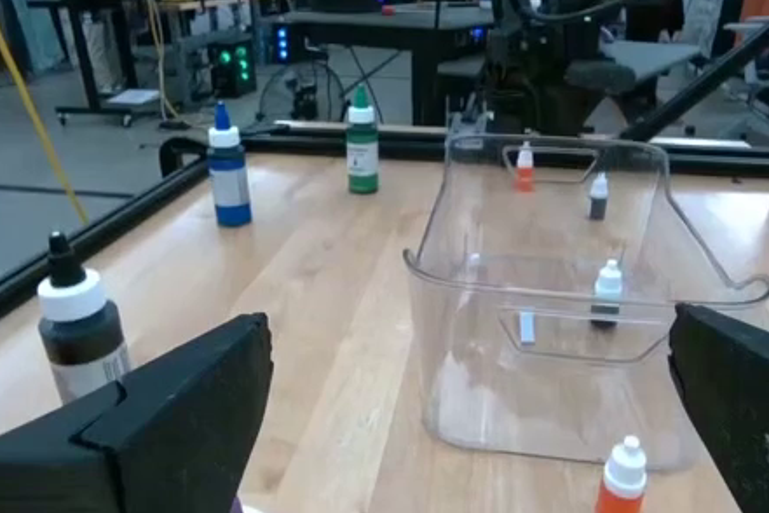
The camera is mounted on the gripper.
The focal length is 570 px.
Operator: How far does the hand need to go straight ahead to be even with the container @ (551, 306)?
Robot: The container @ (551, 306) is 5.0 inches ahead.
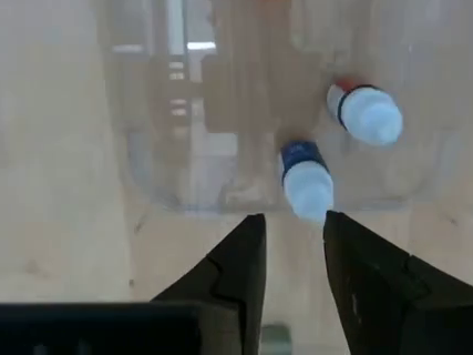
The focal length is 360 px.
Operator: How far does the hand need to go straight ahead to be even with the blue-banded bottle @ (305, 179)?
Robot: The blue-banded bottle @ (305, 179) is 0.7 inches ahead.
